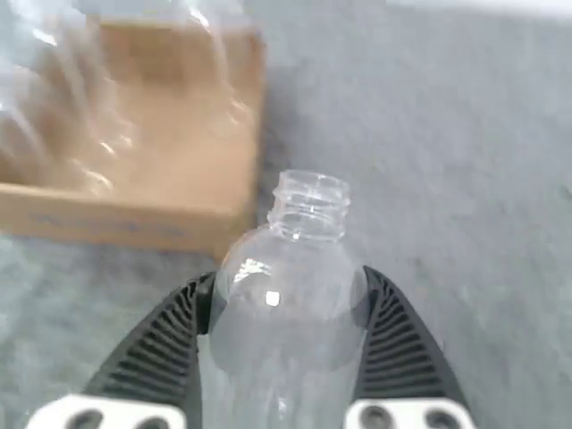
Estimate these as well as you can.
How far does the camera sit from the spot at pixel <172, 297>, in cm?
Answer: The spot at pixel <172, 297> sits about 11.4 cm away.
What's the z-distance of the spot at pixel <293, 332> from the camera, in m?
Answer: Estimated at 0.113 m.
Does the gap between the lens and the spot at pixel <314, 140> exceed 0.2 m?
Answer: yes
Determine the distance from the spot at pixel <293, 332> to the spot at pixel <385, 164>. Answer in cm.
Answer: ~20.1 cm
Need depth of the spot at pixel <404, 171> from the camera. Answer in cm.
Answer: 28.5 cm.
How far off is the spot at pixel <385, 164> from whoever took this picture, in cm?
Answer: About 28.8 cm.
